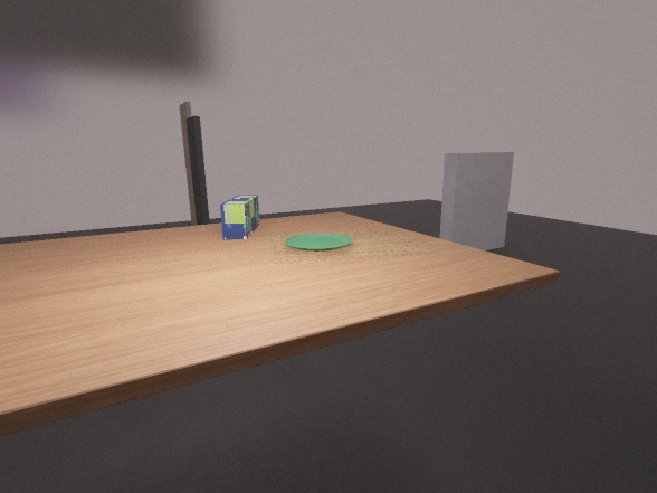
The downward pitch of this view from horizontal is 14 deg.
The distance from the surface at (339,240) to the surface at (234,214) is 13 in.
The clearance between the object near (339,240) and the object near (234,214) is 6 in.
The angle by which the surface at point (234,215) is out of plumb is 0 deg.
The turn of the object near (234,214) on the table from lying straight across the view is 90 deg.
